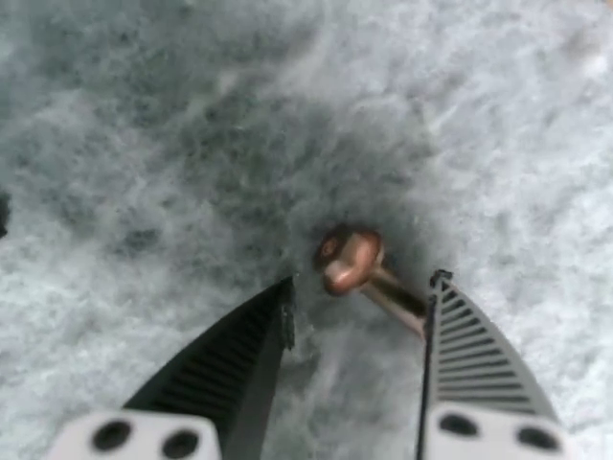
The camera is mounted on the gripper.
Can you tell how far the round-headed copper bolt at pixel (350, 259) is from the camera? 115 millimeters or so.
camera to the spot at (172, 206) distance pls Close to 115 millimeters.
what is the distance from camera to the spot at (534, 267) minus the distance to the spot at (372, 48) The spot at (534, 267) is 28 millimeters farther back.
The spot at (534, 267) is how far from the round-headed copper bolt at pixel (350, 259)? Somewhere around 69 millimeters.
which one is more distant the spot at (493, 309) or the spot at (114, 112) The spot at (493, 309) lies farther out.
